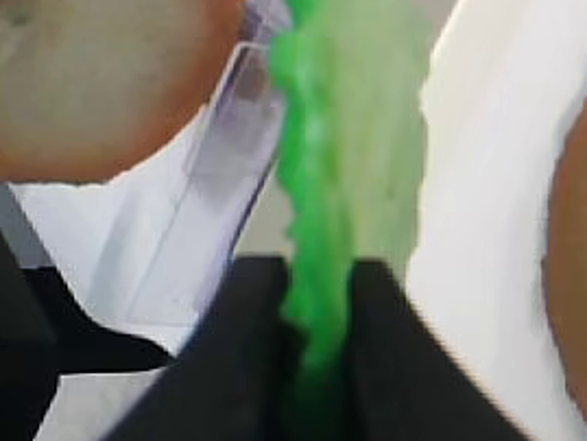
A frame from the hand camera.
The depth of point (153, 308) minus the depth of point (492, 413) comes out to 25.6 cm.
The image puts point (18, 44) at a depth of 27.1 cm.
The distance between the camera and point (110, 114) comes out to 29.8 cm.
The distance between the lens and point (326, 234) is 10.7 cm.
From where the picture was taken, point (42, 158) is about 29.3 cm away.
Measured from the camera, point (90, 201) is 38.6 cm away.
